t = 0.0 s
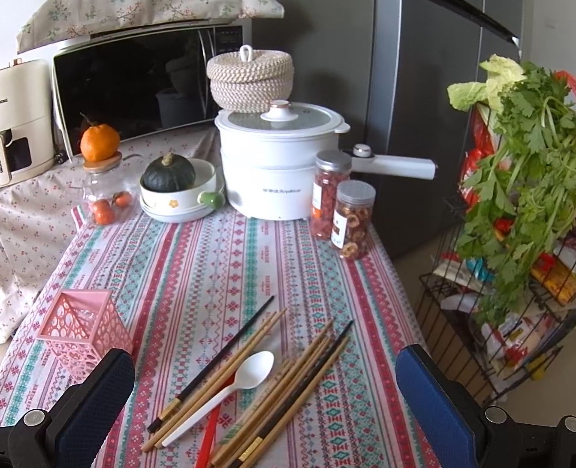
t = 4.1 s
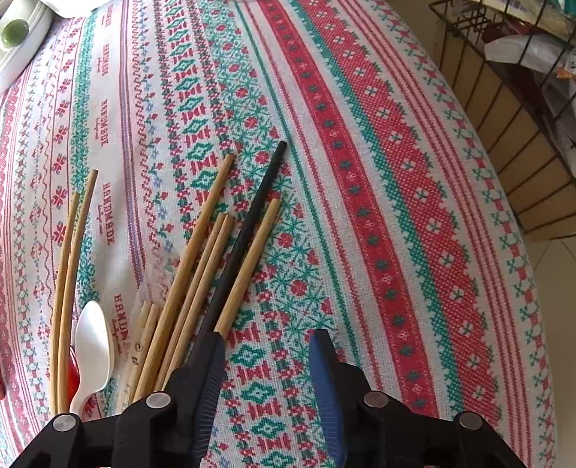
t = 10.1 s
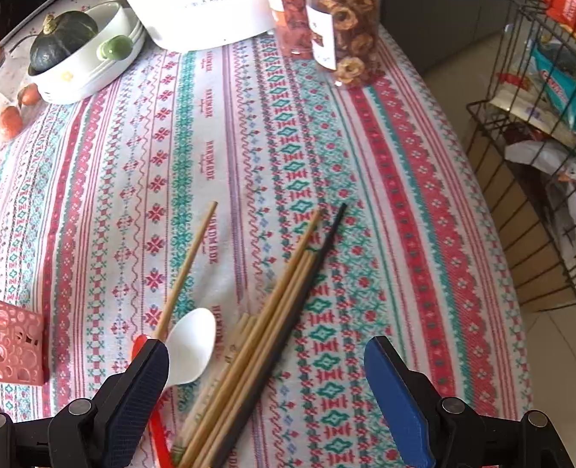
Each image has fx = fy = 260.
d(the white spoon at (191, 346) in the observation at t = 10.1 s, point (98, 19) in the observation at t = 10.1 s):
16 inches
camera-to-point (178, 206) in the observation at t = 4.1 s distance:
6 inches
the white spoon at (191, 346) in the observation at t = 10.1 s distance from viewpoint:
7 inches
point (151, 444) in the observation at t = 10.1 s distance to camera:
7 inches
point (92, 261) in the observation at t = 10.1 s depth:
9 inches
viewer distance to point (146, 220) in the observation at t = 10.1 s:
9 inches
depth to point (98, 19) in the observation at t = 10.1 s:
11 inches
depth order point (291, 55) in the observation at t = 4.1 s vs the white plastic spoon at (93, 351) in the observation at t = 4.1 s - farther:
point (291, 55) in the observation at t = 4.1 s
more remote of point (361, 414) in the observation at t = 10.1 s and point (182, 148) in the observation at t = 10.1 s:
point (182, 148) in the observation at t = 10.1 s
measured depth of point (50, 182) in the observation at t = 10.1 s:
11 inches
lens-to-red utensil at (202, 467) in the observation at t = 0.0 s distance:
9 inches
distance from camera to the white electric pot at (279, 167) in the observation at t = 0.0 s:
20 inches
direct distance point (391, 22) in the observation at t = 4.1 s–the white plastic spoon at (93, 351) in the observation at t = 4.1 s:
10 inches
